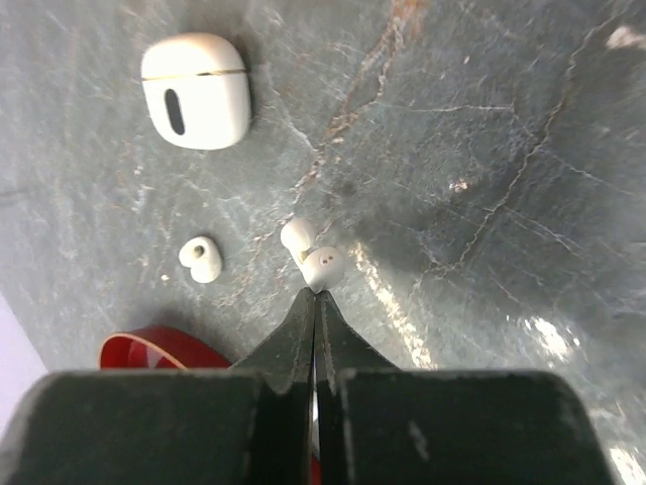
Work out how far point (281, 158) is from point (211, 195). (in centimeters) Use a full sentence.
From point (281, 158) to point (211, 195) it is 5.8 centimeters.

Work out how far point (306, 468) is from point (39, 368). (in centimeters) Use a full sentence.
From point (306, 468) to point (39, 368) it is 89.0 centimeters.

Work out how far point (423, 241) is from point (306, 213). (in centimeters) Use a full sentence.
From point (423, 241) to point (306, 213) it is 5.3 centimeters.

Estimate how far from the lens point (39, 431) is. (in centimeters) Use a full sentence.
In camera coordinates, point (39, 431) has a depth of 3.1 centimeters.

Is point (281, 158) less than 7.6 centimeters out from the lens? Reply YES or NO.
NO

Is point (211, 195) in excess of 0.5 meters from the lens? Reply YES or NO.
NO

